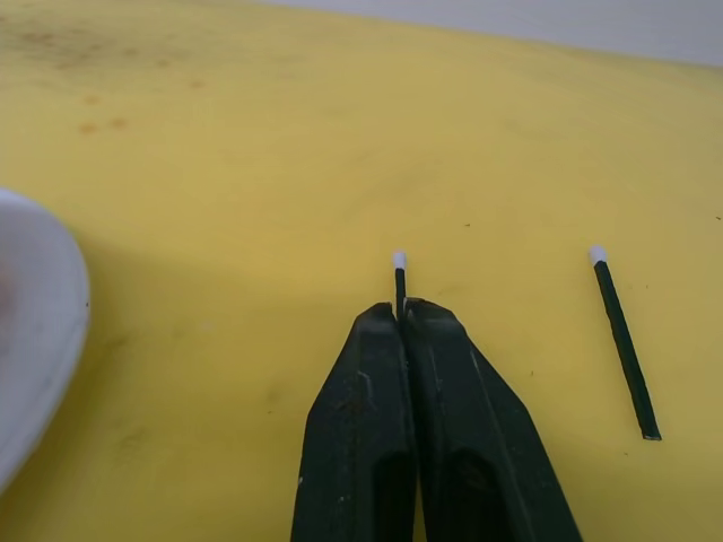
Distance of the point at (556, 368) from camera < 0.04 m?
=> no
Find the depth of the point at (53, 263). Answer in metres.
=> About 0.097 m.
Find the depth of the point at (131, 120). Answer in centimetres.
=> I'd estimate 17.1 cm.
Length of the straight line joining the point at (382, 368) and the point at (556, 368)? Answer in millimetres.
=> Best guess: 53 mm.
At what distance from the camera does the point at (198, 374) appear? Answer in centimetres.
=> Roughly 9.6 cm.
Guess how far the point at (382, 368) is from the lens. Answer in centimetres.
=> The point at (382, 368) sits about 7.2 cm away.
